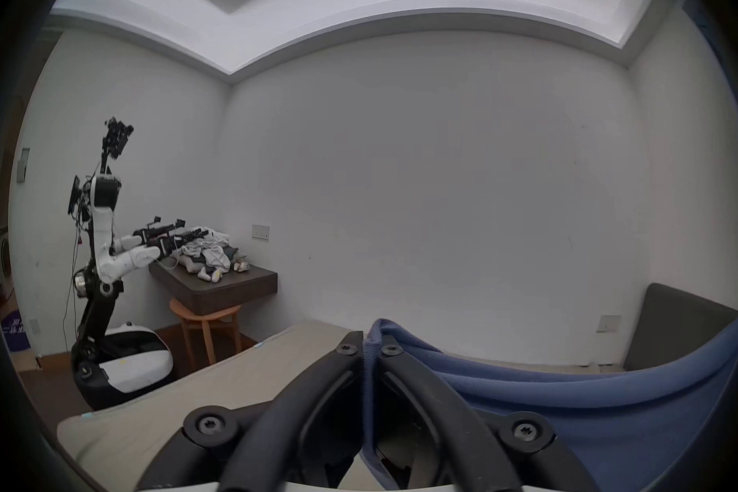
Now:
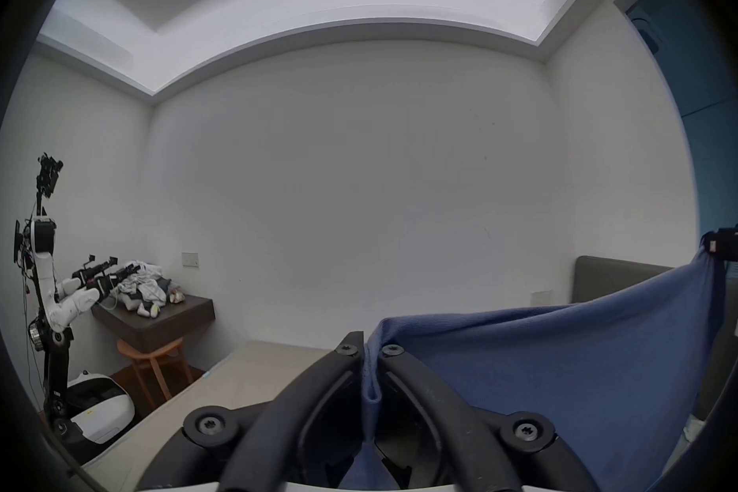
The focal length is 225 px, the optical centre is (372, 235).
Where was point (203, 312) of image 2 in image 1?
[265, 284]
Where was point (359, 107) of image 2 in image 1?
[448, 96]
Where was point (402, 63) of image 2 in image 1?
[490, 55]
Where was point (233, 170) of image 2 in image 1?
[314, 149]
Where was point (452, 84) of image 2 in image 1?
[541, 82]
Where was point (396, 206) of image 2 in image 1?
[482, 202]
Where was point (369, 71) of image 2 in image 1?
[458, 61]
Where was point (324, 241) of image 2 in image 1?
[404, 229]
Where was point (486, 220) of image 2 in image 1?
[569, 229]
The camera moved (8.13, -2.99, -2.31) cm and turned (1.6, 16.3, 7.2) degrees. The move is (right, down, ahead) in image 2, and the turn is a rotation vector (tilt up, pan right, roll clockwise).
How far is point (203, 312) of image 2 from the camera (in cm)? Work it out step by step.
In image 1: (265, 284)
Lens distortion: too large to triangulate
Depth ≈ 108.1 cm
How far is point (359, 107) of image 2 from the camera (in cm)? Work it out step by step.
In image 1: (448, 96)
Lens distortion: too large to triangulate
Depth ≈ 107.5 cm
